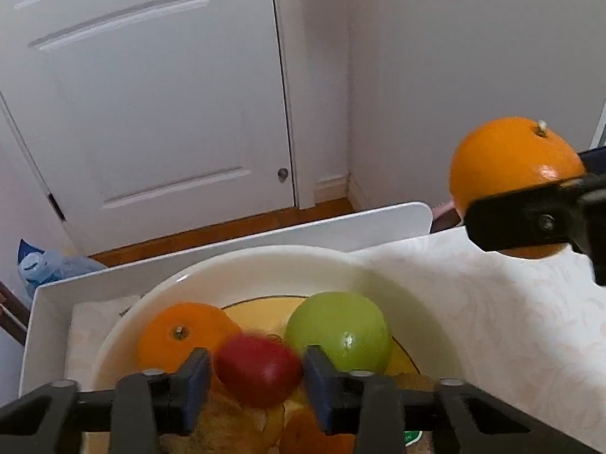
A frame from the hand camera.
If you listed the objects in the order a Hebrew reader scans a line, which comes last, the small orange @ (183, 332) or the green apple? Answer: The small orange
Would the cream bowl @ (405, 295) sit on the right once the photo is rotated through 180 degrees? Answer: No
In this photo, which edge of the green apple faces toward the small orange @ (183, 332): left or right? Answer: Left
